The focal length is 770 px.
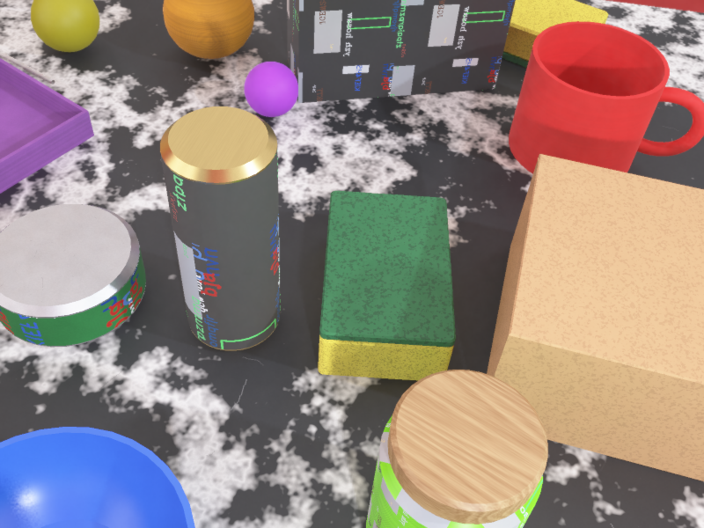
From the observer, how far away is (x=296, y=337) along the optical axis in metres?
0.440

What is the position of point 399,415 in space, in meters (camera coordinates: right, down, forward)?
(0.018, 0.058, 0.295)

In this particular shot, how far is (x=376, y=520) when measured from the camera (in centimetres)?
32.7

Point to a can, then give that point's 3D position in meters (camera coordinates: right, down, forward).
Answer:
(225, 223), at (-0.058, -0.018, 0.352)

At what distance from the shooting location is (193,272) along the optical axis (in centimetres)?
38.4

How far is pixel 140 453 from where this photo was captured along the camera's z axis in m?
0.345

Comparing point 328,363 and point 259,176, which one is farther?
point 328,363

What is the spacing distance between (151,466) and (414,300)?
0.158m

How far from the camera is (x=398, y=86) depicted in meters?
0.592

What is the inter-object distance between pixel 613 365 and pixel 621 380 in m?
0.011

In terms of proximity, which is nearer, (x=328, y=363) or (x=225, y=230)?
(x=225, y=230)

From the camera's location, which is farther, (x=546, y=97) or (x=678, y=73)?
(x=678, y=73)

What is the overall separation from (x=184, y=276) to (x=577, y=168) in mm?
226

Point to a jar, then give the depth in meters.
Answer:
(458, 456), 0.285 meters

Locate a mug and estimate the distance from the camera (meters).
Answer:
(591, 116), 0.494 meters

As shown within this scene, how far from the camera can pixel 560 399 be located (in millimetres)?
377

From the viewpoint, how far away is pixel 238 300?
0.395 metres

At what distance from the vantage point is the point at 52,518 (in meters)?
0.357

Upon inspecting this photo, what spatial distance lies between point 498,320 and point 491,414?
0.487 ft

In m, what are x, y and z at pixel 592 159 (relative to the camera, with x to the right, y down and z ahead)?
(0.163, -0.071, 0.520)

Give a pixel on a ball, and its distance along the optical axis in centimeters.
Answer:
(271, 89), 54.3 centimeters
